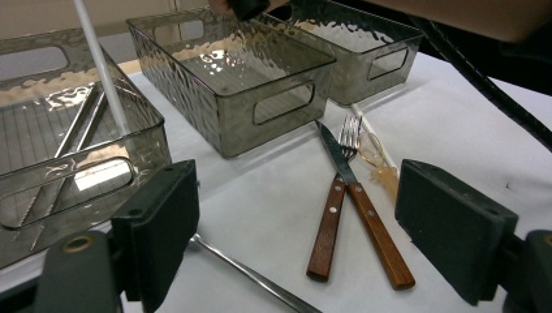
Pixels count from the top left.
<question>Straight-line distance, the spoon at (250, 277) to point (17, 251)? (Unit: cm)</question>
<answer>Approximately 16.5 cm.</answer>
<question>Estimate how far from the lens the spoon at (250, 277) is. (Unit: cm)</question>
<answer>About 20.3 cm from the camera.</answer>
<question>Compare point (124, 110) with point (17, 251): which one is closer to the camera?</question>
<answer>Should be point (17, 251).</answer>
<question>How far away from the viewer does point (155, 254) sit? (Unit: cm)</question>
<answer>Close to 6.7 cm.</answer>
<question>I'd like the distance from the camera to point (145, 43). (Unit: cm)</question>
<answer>I'd estimate 36.0 cm.</answer>
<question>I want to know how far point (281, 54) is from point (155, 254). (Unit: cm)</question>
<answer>I get 36.3 cm.</answer>
